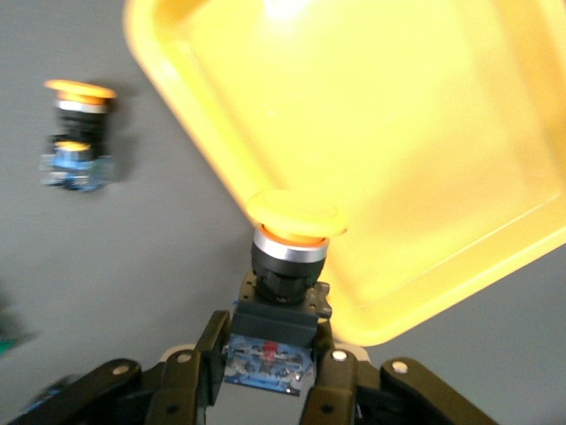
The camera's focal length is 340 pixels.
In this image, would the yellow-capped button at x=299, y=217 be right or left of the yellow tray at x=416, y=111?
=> left
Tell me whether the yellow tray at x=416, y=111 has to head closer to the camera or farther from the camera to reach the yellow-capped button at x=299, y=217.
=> closer
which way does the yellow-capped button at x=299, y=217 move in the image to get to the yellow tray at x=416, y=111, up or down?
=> up
